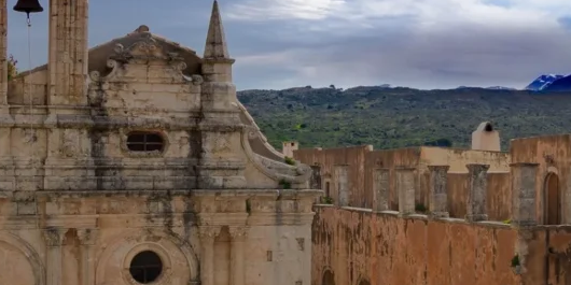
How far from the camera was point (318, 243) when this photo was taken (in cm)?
3629

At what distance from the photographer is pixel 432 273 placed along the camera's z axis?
87.9 feet

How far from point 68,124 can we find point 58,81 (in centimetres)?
86

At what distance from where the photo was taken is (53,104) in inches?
765

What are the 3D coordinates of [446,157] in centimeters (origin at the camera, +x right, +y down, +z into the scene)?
(542, 51, 3471)

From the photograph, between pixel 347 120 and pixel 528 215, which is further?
pixel 347 120

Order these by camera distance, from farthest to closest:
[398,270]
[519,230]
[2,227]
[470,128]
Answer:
[470,128], [398,270], [519,230], [2,227]

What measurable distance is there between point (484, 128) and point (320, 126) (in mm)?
33562

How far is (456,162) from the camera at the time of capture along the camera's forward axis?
116 feet

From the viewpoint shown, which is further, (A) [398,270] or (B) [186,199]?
(A) [398,270]

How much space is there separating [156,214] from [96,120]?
2.07 meters

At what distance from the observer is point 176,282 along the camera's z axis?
1990cm

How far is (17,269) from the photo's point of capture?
1912cm

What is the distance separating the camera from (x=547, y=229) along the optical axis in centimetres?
2286

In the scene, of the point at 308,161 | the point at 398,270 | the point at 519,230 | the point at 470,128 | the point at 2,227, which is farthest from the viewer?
the point at 470,128

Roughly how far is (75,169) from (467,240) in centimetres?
1013

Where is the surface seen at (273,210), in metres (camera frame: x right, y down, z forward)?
(-0.23, 1.33, 20.30)

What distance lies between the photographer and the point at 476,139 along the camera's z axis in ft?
128

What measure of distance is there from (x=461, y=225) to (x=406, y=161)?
9.06 metres

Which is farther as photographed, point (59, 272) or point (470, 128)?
point (470, 128)

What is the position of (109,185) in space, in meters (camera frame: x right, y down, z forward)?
(-3.26, 0.81, 19.53)

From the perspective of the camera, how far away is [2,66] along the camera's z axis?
63.8 ft

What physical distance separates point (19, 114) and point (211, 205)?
153 inches
